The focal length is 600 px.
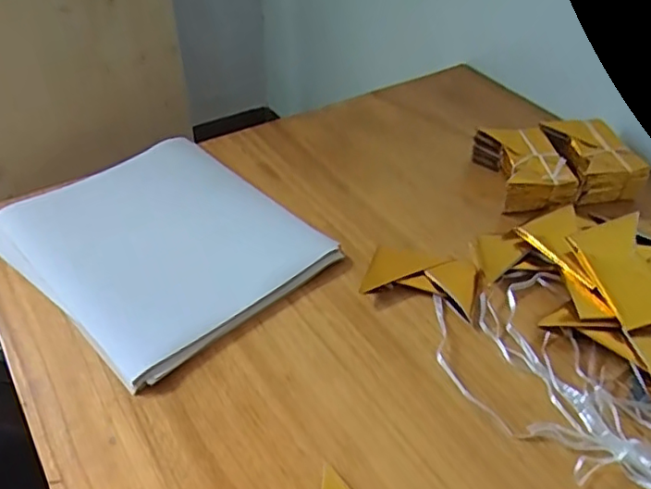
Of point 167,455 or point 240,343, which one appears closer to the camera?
point 167,455

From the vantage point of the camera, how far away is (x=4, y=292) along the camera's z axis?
50.1cm

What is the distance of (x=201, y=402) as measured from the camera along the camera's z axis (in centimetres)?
43.6

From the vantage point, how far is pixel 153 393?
0.440 m

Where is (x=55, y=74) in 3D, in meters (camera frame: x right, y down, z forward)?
(-0.472, -0.296, 1.046)

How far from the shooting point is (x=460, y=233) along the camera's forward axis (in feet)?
2.014

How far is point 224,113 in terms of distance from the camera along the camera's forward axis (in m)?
1.283

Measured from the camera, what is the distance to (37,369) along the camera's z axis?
0.456 m

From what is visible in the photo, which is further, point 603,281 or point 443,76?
point 443,76

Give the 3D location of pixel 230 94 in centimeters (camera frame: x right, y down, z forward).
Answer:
(-19.6, -31.1, 124.1)

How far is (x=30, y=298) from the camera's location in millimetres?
505

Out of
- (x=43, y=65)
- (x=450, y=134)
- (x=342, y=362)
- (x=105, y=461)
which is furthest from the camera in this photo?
(x=43, y=65)

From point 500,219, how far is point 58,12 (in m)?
0.821

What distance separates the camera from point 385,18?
1.310 metres

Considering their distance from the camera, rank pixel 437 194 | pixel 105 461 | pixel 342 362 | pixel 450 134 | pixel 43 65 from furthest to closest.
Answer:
1. pixel 43 65
2. pixel 450 134
3. pixel 437 194
4. pixel 342 362
5. pixel 105 461

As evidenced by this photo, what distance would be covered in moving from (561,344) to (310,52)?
1.061 m

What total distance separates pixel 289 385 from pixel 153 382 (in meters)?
0.101

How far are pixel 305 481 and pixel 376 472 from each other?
4.8 cm

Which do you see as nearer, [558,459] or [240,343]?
[558,459]

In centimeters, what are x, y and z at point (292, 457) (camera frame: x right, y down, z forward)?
(-2.2, 14.5, 41.0)

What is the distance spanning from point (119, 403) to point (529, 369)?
12.28 inches

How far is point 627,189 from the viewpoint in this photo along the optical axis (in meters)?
0.620

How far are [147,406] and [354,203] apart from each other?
0.293m
